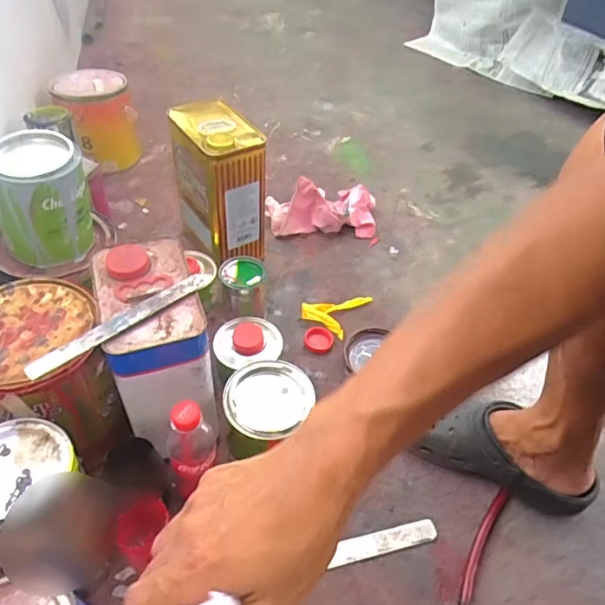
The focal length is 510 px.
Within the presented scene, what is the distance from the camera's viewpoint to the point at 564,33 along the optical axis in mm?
1404

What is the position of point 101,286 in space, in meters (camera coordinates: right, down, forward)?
(-0.227, -0.018, 0.571)

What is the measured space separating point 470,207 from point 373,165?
0.260 metres

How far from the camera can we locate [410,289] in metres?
0.954

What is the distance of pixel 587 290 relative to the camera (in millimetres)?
266

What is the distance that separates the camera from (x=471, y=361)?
280 mm

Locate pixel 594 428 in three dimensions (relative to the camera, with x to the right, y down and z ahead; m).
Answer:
(0.321, 0.139, 0.556)

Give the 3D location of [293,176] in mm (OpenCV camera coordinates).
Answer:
(-23, -313, 1254)

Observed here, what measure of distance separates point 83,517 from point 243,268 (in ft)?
1.384

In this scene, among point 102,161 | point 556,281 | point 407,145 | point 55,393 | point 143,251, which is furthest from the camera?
point 407,145

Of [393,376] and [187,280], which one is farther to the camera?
[187,280]

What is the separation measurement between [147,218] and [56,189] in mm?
474

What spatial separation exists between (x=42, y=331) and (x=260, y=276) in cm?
33.3

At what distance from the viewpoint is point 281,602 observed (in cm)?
26.7

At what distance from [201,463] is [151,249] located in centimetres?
26.1

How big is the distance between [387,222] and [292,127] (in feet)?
1.590

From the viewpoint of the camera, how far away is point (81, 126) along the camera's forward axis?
3.679 ft

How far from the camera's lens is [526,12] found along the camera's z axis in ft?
5.007

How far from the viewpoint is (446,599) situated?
588 millimetres

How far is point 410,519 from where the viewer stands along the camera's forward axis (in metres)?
0.651

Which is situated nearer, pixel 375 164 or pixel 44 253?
pixel 44 253

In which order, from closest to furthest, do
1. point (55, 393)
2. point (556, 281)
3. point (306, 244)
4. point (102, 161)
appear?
1. point (556, 281)
2. point (55, 393)
3. point (306, 244)
4. point (102, 161)

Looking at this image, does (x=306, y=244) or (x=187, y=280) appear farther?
(x=306, y=244)
